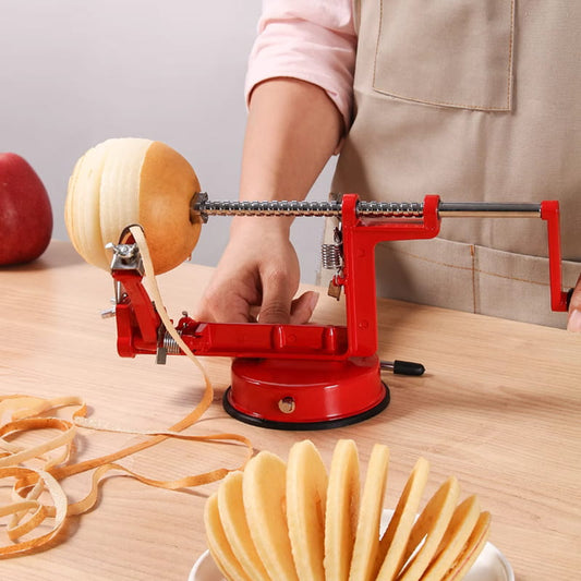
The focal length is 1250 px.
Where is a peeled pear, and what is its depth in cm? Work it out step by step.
Pixel: (132, 201)
Opposite edges: (68, 188), (201, 219)
Size in the image = √((201 − 68)² + (219 − 188)²) = 137 px
Real size ≈ 8.2 cm
Depth = focal length × real size ÷ size in the image = 1250 × 8.2 ÷ 137 = 74.8 cm
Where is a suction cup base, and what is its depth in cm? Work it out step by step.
Pixel: (304, 392)
Opposite edges: (224, 397), (387, 390)
Size in the image = √((387 − 224)² + (397 − 390)²) = 163 px
Real size ≈ 9.9 cm
Depth = focal length × real size ÷ size in the image = 1250 × 9.9 ÷ 163 = 75.9 cm
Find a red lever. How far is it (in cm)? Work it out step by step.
Pixel: (554, 254)
Opposite edges: (549, 201), (559, 310)
Size in the image = √((559 − 549)² + (310 − 201)²) = 109 px
Real size ≈ 6.5 cm
Depth = focal length × real size ÷ size in the image = 1250 × 6.5 ÷ 109 = 74.5 cm
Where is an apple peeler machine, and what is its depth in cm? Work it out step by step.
Pixel: (311, 353)
Opposite edges: (121, 353), (559, 232)
Size in the image = √((559 − 121)² + (353 − 232)²) = 454 px
Real size ≈ 27.7 cm
Depth = focal length × real size ÷ size in the image = 1250 × 27.7 ÷ 454 = 76.3 cm
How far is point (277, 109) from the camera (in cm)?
99.5
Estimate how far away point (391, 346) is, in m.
0.871
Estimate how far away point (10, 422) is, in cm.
75.0
